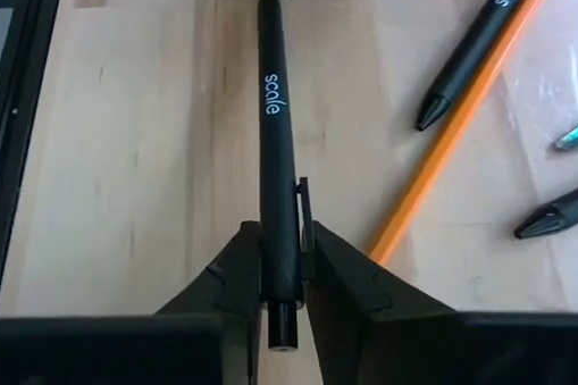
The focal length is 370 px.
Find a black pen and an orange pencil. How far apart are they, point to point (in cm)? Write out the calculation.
Black pen: at (458, 73), depth ≈ 13.8 cm
Orange pencil: at (390, 236), depth ≈ 12.1 cm
Gap across the image ≈ 6.7 cm
Depth gap = 13.8 − 12.1 = 1.7 cm
Total distance = √(gap across the image² + depth gap²) = √(6.7² + 1.7²) = 6.9 cm
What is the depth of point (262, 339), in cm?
11.5
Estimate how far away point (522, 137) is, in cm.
13.4
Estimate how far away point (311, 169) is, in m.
0.134
